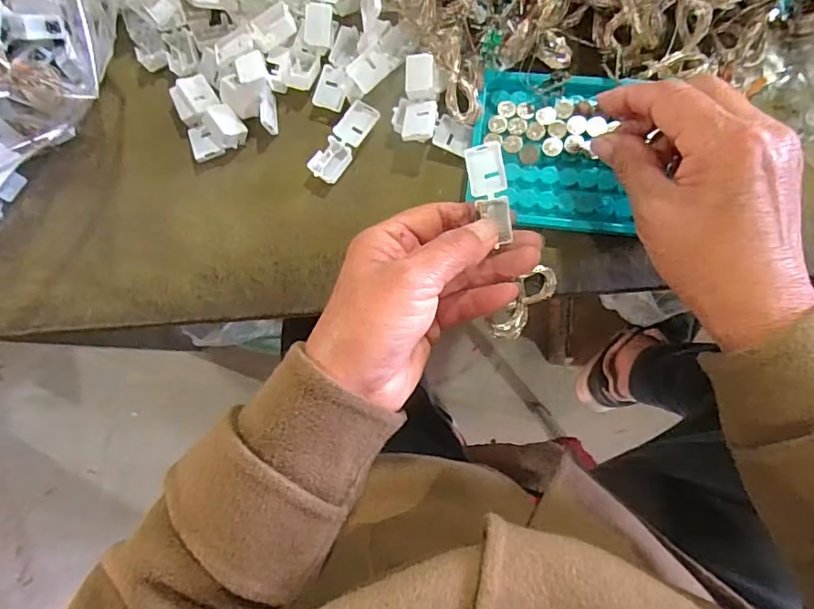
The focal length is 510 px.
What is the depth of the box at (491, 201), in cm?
27.5
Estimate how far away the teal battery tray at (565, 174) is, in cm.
30.4
